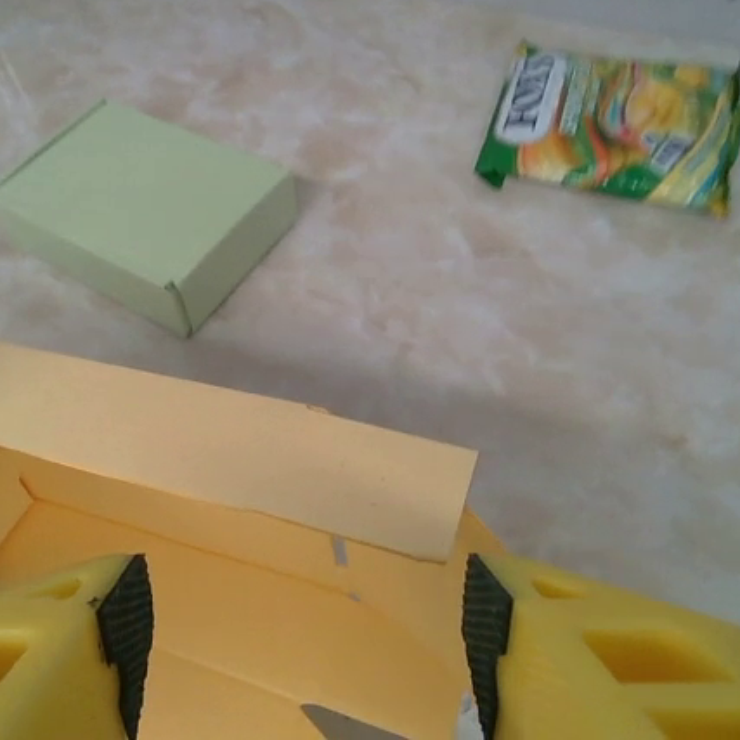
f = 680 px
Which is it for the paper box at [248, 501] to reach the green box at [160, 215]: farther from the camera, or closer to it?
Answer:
Farther
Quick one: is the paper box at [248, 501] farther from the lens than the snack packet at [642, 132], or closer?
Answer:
Closer
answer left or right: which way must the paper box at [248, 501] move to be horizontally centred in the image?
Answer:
Right
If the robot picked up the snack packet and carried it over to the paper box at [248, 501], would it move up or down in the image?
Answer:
Down
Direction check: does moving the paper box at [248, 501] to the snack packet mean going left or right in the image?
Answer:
Right
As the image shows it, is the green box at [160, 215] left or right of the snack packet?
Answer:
Left
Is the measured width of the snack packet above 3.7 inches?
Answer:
Yep
